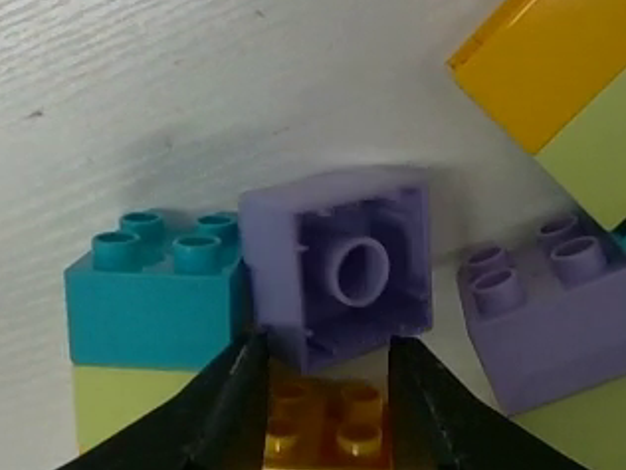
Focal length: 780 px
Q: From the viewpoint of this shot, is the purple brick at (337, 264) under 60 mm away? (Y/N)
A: N.
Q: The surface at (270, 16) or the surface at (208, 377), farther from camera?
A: It's the surface at (270, 16).
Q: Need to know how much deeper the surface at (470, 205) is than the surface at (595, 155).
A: It's 37 mm farther away.
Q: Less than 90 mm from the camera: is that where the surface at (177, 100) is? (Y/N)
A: N.
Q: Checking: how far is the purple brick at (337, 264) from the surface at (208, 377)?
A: It's about 35 mm.
